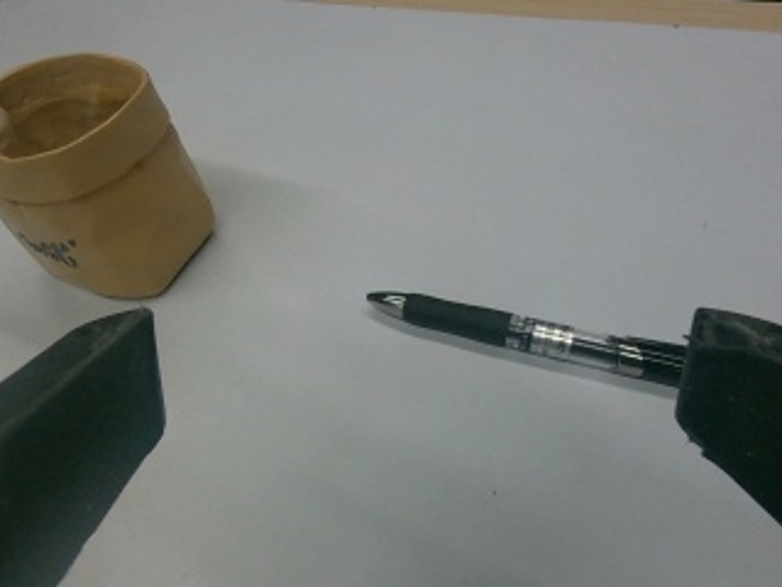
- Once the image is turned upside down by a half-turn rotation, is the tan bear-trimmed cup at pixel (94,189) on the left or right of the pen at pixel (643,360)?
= right
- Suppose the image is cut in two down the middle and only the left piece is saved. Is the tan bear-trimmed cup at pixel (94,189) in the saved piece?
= yes
